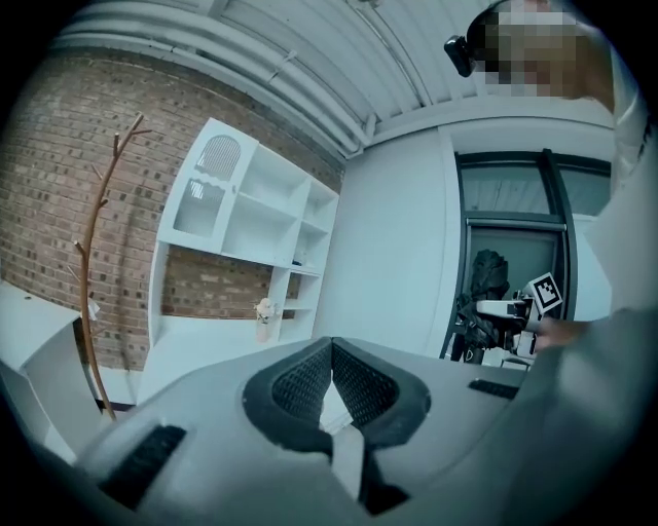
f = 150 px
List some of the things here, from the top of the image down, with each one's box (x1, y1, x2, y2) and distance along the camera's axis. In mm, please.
- white cabinet: [149, 119, 338, 349]; 648 mm
- white flower vase: [256, 321, 270, 343]; 877 mm

